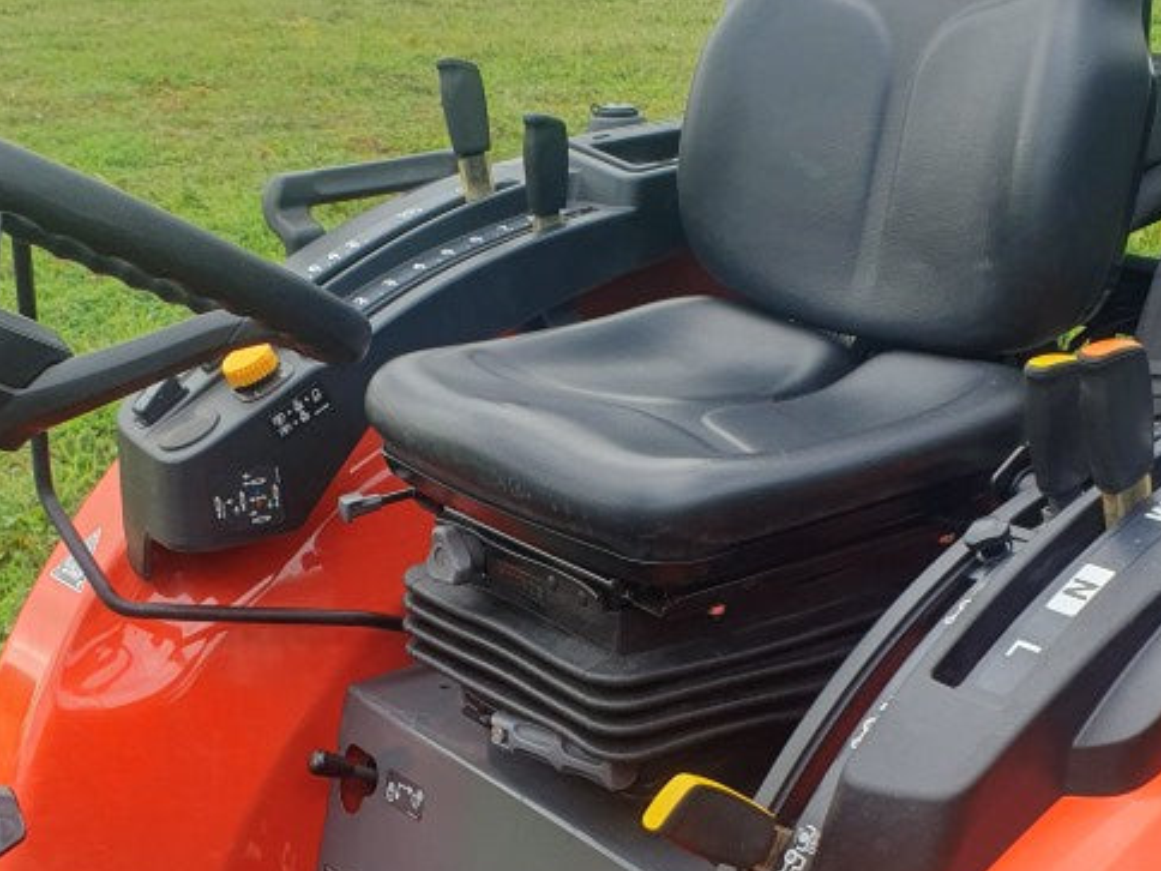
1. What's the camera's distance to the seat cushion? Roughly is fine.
About 1.9 m
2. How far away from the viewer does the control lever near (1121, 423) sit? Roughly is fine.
About 1.4 m
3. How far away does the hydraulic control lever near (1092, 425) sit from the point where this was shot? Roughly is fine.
About 1.4 m
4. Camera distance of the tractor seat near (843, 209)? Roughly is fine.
About 2.2 m
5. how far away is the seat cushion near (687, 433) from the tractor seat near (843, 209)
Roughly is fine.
About 0.4 m
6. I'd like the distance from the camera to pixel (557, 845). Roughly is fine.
About 1.9 m
